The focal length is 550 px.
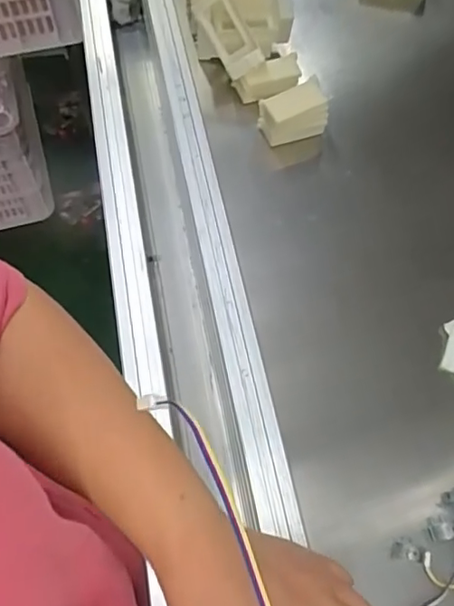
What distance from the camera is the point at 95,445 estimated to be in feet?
0.993

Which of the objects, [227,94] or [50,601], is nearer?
[50,601]

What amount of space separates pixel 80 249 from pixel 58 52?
82.5 cm

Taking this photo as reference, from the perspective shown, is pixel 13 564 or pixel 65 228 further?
pixel 65 228

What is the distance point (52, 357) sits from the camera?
31.0 centimetres

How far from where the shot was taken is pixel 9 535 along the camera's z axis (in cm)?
22.1

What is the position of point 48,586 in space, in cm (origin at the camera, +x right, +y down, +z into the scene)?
(-7.3, 11.5, 23.3)

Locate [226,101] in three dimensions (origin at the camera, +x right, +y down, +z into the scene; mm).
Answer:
(-1, -283, 761)

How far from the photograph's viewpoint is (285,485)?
0.367 meters

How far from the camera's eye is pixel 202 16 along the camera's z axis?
2.244 ft

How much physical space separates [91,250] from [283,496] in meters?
1.343

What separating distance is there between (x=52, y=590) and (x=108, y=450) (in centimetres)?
7.8

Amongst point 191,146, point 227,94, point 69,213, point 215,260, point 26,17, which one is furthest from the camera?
point 69,213

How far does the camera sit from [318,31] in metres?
0.753

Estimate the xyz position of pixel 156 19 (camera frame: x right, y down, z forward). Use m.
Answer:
(-0.074, -0.295, 0.563)

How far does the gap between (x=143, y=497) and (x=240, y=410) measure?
0.120 meters

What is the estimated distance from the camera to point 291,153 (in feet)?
2.285

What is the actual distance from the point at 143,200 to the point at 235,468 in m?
0.379

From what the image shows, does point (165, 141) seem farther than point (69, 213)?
No

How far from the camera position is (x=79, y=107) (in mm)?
1706

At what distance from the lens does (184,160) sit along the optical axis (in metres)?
0.495

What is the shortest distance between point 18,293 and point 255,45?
531 millimetres

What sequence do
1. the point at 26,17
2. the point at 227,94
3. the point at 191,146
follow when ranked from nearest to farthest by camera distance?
the point at 191,146 → the point at 227,94 → the point at 26,17
